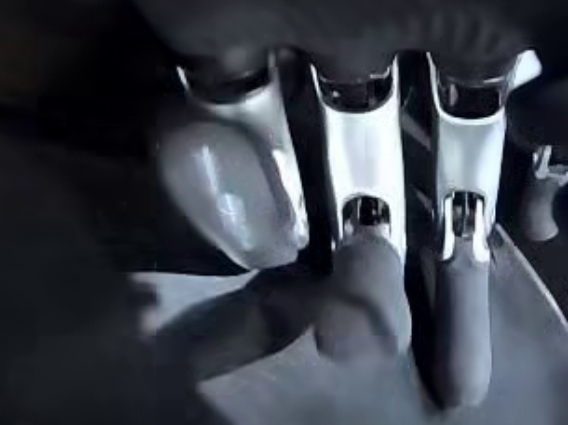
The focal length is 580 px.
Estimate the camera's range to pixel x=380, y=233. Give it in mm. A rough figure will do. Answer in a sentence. Pixel x=380, y=233 is at a depth of 116 mm.
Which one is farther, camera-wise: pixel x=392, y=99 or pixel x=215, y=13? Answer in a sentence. Ranking pixel x=392, y=99 and pixel x=215, y=13 by depth, the farther comes out as pixel x=392, y=99.
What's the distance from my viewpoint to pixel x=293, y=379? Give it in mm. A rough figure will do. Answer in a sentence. Pixel x=293, y=379 appears at a camera distance of 112 mm.
